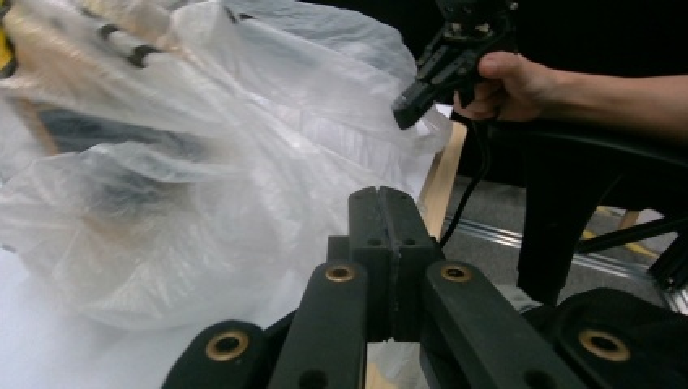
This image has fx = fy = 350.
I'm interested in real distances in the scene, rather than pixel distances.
### Please compute the straight-line distance between the point at 51,323 and the point at 575,227. No need to be exact.
About 549 millimetres.

### Which is closest to the camera between the point at 484,44 and the point at 476,101?
The point at 484,44.

### How far is the point at 508,206 beyond the point at 51,323 as seen from the camera? No need to be exact.
About 1379 millimetres.

### Say whether the point at 518,73 is located less than 100 millimetres from the camera that shot this. Write 1 for yes and 0 for no.
0

